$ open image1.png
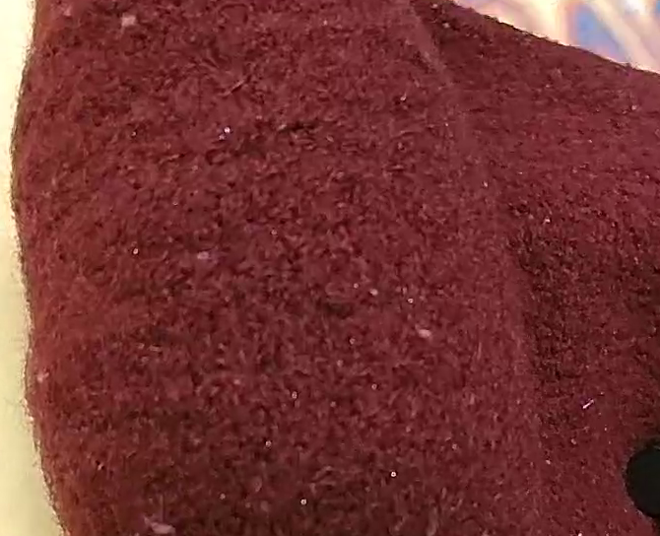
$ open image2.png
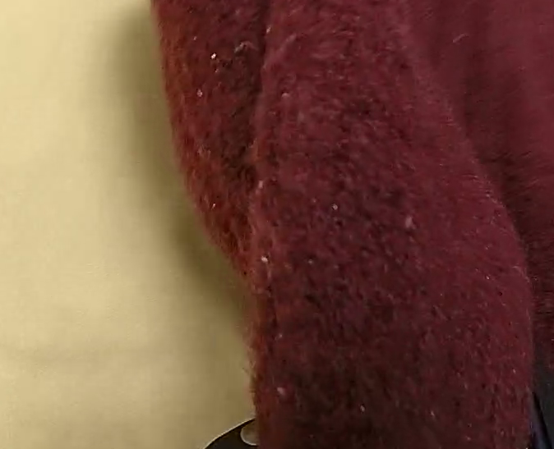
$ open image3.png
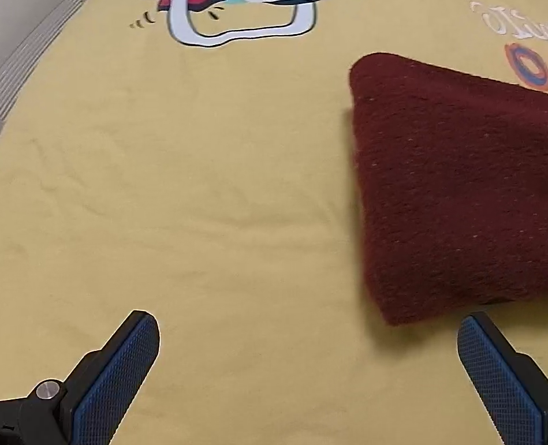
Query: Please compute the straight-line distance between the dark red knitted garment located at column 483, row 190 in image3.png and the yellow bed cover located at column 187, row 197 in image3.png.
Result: 0.256 meters
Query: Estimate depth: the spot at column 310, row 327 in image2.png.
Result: 0.071 meters
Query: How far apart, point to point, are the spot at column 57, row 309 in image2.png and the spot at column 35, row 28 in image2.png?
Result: 0.100 meters
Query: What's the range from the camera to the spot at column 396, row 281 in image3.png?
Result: 0.220 meters
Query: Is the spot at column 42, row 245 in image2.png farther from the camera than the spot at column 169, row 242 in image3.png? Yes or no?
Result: no
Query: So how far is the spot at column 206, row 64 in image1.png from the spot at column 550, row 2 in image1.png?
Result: 0.385 meters
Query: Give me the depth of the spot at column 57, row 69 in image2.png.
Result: 0.166 meters
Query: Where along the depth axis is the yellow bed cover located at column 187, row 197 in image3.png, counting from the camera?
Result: 0.332 meters
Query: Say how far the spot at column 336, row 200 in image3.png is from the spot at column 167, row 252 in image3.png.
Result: 0.156 meters
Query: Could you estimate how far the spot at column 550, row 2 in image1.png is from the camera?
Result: 0.387 meters
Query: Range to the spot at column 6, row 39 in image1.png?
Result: 0.226 meters
